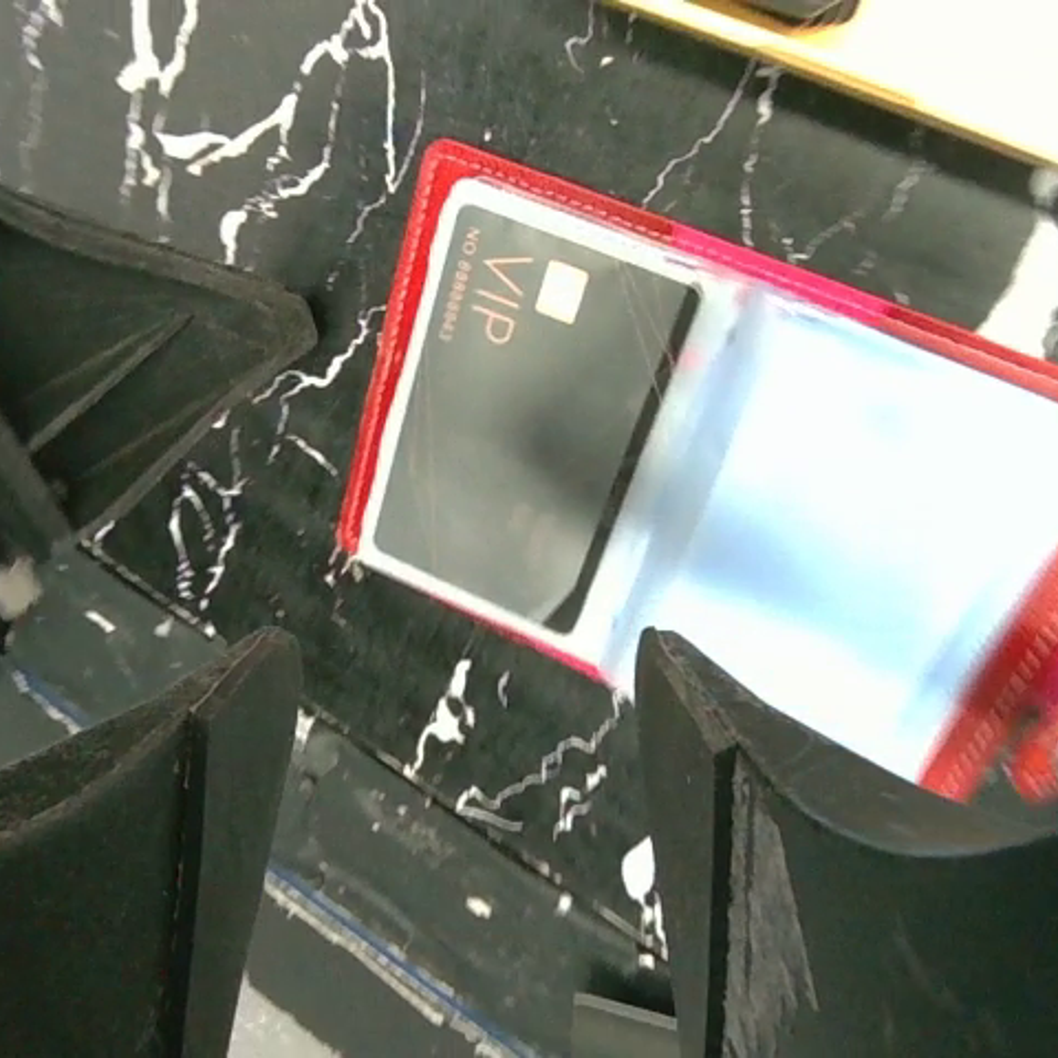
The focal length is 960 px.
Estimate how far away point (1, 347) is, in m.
0.17
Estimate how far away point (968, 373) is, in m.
0.17
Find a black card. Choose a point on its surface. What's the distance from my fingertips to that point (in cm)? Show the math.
Where the fingertips would meet: at (460, 652), depth ≈ 14.9 cm
Black card: at (558, 329), depth ≈ 19.9 cm
Ahead = object depth - fingertip depth = 19.9 - 14.9 = 5.0 cm
Right of the fingertips ≈ 1.8 cm
Down from the fingertips ≈ -6.1 cm
Total distance = sqrt(ahead^2 + right^2 + down^2) = sqrt(5.0^2 + 1.8^2 + (-6.1)^2) = 8.1 cm
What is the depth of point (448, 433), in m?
0.22
